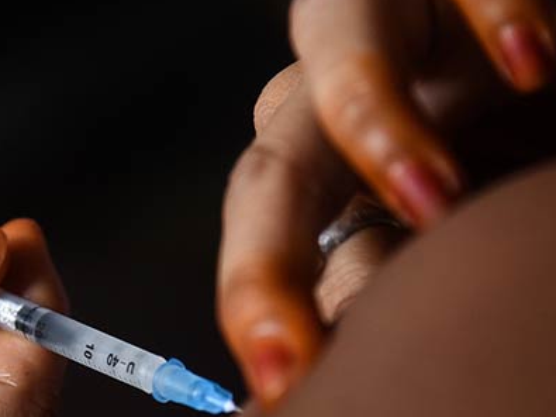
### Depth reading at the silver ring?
Roughly 0.352 meters.

